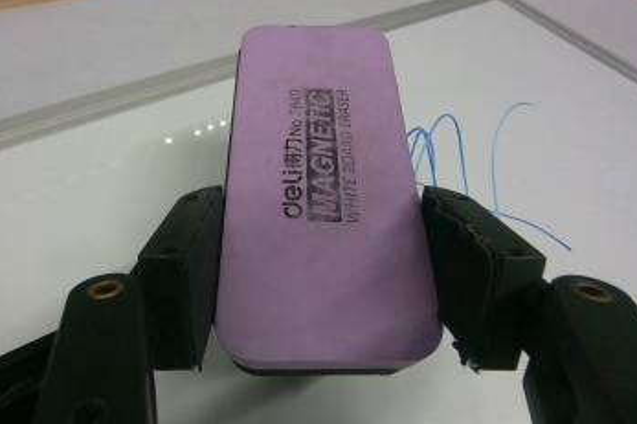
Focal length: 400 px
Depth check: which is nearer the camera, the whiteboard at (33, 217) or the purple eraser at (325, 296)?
the purple eraser
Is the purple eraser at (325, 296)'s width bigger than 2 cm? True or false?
true
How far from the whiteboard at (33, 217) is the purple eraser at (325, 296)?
5.0 in
